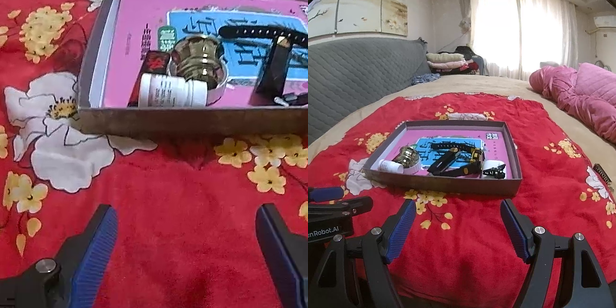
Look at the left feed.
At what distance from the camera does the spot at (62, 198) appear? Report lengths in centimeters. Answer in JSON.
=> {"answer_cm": 19}
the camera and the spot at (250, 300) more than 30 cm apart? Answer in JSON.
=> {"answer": false}
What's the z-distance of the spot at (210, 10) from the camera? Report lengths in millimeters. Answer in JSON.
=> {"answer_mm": 299}
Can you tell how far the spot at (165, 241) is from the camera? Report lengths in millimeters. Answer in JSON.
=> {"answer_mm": 176}
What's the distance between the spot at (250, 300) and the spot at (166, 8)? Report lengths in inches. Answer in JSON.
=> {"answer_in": 12}
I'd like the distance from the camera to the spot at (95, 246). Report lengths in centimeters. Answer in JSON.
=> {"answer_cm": 10}
